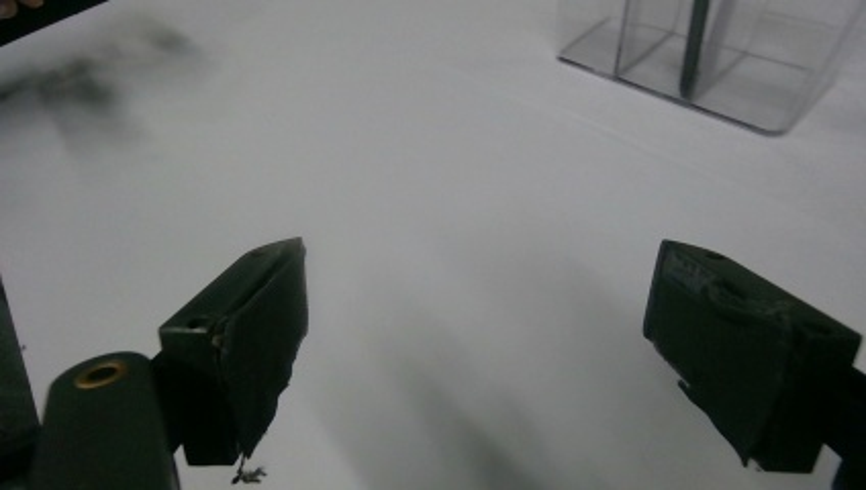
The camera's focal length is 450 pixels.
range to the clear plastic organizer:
7.5 inches.
